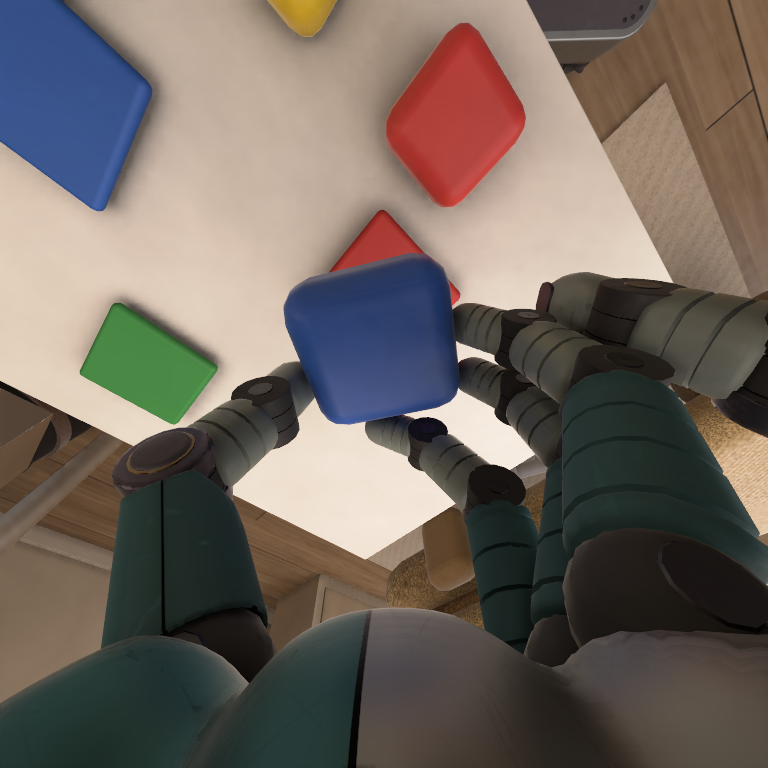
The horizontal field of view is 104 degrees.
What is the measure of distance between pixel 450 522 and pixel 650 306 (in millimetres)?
922

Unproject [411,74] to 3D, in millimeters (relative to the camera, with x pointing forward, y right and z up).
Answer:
(260, 24, 272)

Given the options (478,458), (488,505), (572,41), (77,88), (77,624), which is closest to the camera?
(488,505)

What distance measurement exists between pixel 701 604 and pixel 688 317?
0.103 m

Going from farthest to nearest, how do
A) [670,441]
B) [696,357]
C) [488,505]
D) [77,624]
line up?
[77,624] → [488,505] → [696,357] → [670,441]

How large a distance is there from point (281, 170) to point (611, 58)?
1.143 meters

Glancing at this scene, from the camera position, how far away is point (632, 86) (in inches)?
33.67

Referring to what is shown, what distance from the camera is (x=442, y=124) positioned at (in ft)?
0.786

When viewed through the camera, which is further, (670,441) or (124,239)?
(124,239)

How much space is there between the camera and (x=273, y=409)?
156 millimetres

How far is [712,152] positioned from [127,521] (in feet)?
5.264

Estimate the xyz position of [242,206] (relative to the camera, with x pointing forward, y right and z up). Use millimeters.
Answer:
(309, -147, 185)

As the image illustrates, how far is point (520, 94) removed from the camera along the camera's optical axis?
26.8 centimetres

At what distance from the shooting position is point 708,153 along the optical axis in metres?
0.939

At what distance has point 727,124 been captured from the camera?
903 mm

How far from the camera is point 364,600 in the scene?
7.531 ft

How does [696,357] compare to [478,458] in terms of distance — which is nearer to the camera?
[696,357]

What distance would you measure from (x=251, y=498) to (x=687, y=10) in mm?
1605

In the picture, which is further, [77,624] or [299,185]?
[77,624]

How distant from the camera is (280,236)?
0.324 m

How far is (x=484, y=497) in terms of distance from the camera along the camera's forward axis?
0.144 metres

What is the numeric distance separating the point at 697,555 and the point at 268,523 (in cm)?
216.0

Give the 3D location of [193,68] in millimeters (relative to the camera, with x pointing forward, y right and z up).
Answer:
(256, -165, 272)
